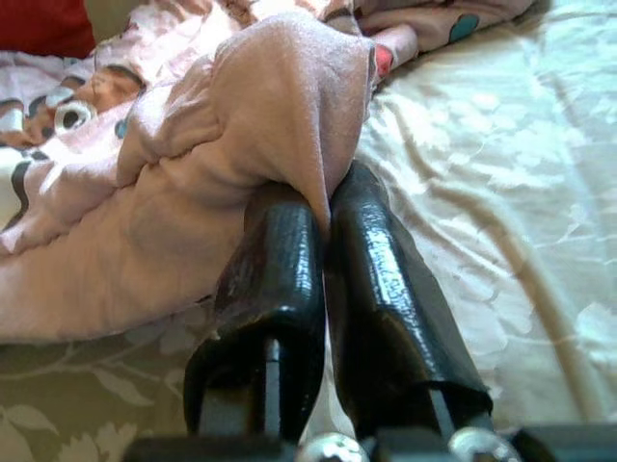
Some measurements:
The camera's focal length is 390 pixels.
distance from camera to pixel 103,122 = 38.4 centimetres
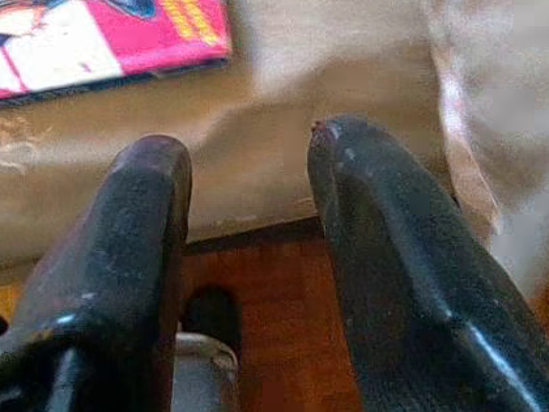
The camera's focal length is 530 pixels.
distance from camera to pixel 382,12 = 23.7 centimetres
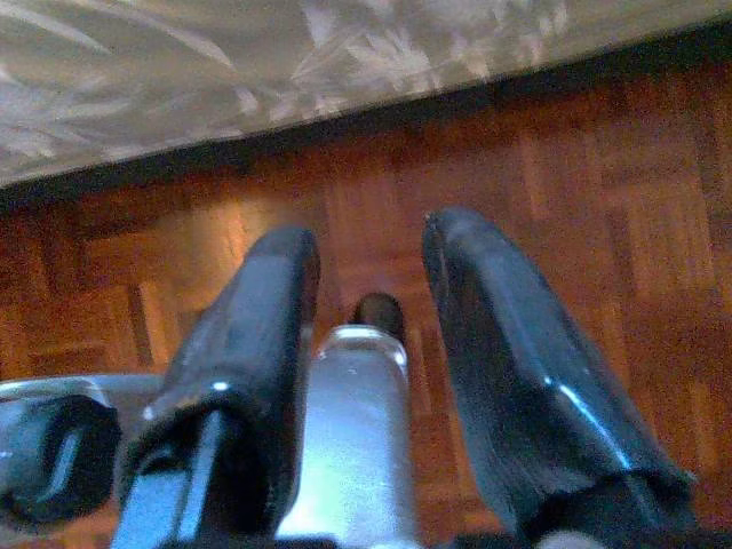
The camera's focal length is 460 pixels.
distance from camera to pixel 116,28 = 30.5 centimetres
